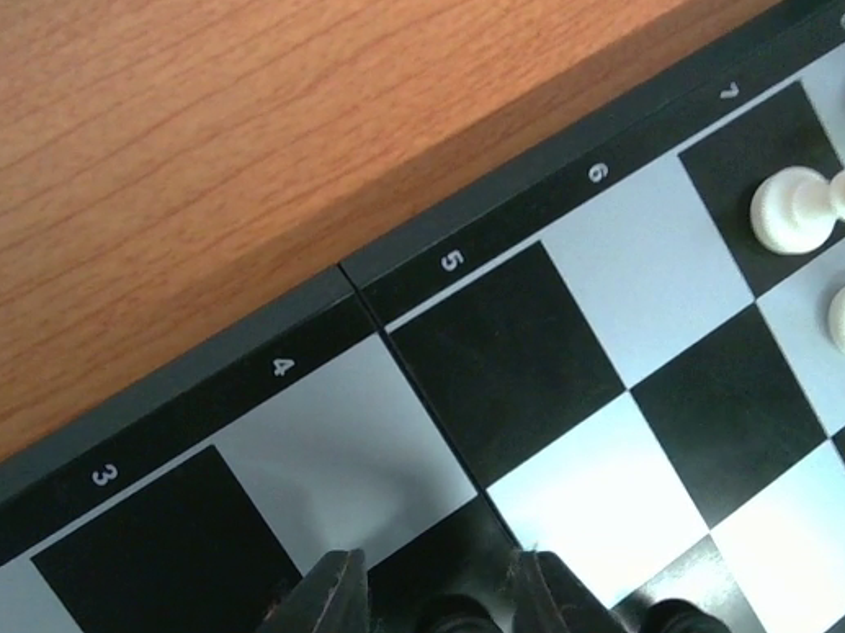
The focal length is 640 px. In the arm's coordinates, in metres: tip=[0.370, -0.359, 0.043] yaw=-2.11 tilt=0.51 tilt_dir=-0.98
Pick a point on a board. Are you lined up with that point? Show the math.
Board: at (572, 365)
Where the gripper would land: (425, 564)
Gap right in the picture ~ 0.027 m
Gap up in the picture ~ 0.033 m
Picture right, in the arm's axes = (cos(yaw), sin(yaw)) = (cos(-2.11), sin(-2.11)) = (-0.513, -0.858)
Picture up, in the arm's axes = (-sin(yaw), cos(yaw)) = (0.858, -0.513)
Move = gap right * picture right + gap up * picture up = 0.027 * (-0.513, -0.858) + 0.033 * (0.858, -0.513) = (0.014, -0.040) m
Target = tip + move = (0.370, -0.359) + (0.014, -0.040) = (0.384, -0.399) m
Distance to move = sqrt(0.014**2 + (-0.040)**2) = 0.042 m
Lined up (within 0.02 m)? 0.042 >= 0.02, so no
